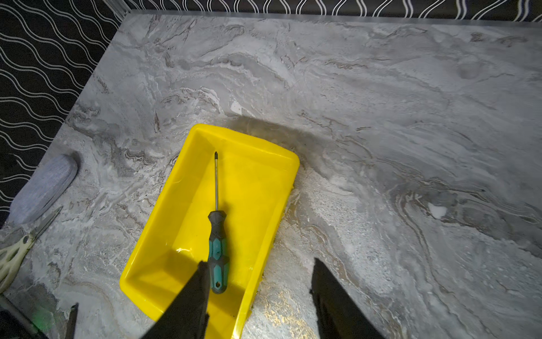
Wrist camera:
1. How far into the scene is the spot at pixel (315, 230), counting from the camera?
Approximately 11.3 in.
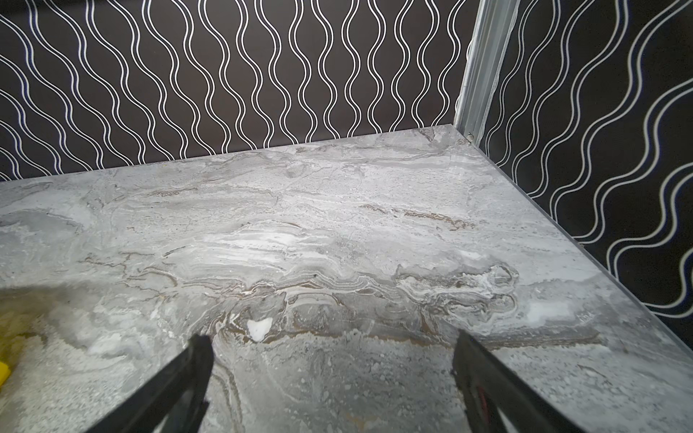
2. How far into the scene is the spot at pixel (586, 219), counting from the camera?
Approximately 10.8 in.
